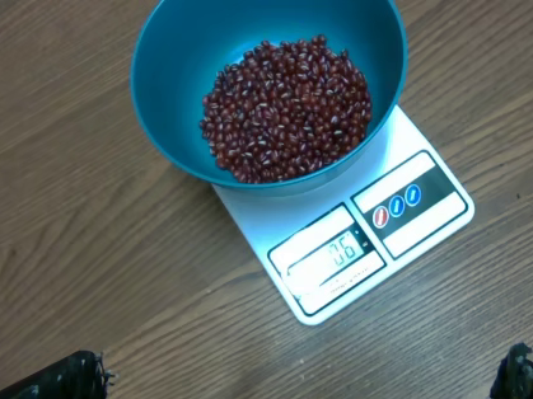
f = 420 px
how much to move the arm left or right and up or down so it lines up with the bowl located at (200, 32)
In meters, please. 0.075 left, then 0.070 up
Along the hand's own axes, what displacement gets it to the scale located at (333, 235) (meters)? 0.021 right, then 0.063 down, then 0.196 forward
